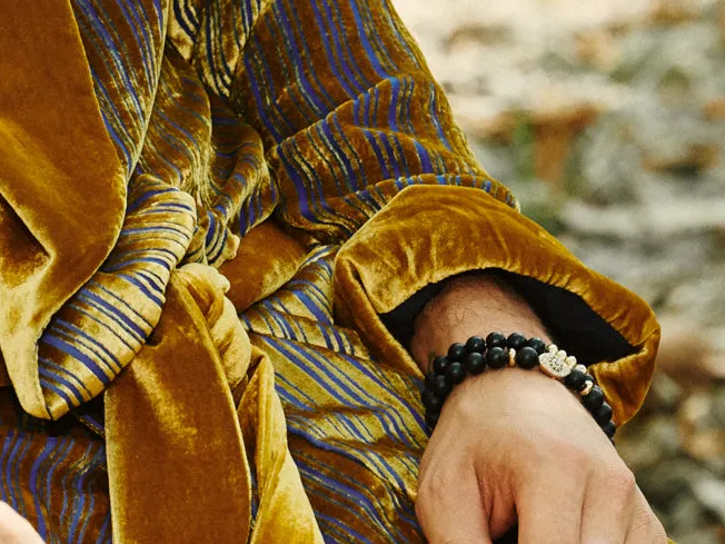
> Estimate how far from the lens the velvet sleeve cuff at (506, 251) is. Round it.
103 centimetres
